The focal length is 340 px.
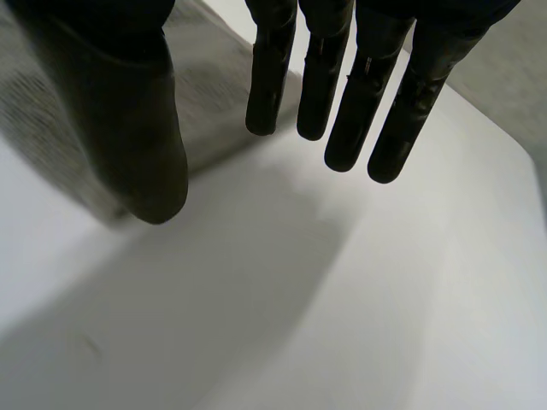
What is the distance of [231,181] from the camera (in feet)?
0.611

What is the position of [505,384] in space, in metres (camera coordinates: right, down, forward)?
(0.147, 0.114, 0.209)

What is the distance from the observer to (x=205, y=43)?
25.7cm

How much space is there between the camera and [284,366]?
14.5 cm

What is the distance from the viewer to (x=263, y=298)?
0.157m

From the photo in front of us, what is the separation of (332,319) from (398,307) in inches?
2.03

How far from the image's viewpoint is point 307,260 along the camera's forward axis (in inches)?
7.15

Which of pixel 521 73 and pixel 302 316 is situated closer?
pixel 302 316

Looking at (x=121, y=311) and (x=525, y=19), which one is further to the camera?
(x=525, y=19)

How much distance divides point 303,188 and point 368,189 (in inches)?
2.35

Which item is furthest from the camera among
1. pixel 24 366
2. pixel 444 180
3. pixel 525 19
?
pixel 525 19

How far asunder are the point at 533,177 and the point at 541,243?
18.3cm

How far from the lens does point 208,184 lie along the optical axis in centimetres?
17.8

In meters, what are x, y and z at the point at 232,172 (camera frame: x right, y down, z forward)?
(-0.022, -0.017, 0.191)

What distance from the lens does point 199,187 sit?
17.5 cm

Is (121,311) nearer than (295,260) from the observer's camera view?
Yes

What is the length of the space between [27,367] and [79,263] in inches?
1.44

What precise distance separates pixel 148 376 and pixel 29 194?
0.084 metres

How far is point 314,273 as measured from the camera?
0.588ft

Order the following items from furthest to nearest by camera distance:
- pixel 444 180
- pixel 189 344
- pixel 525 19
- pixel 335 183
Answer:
pixel 525 19 > pixel 444 180 > pixel 335 183 > pixel 189 344

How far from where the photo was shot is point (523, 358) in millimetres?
231

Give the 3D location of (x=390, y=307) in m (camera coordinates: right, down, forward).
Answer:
(0.069, 0.060, 0.193)

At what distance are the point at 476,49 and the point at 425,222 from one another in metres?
0.447
